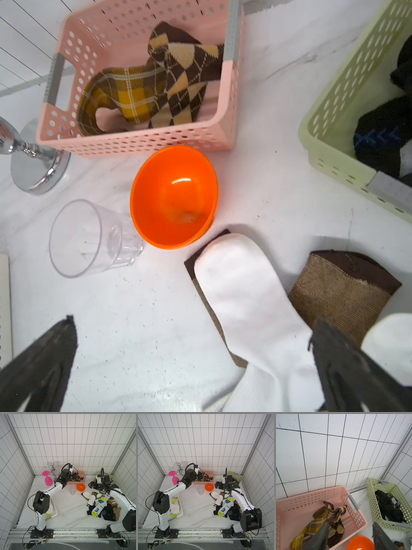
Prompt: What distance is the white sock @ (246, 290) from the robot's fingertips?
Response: 18.2 centimetres.

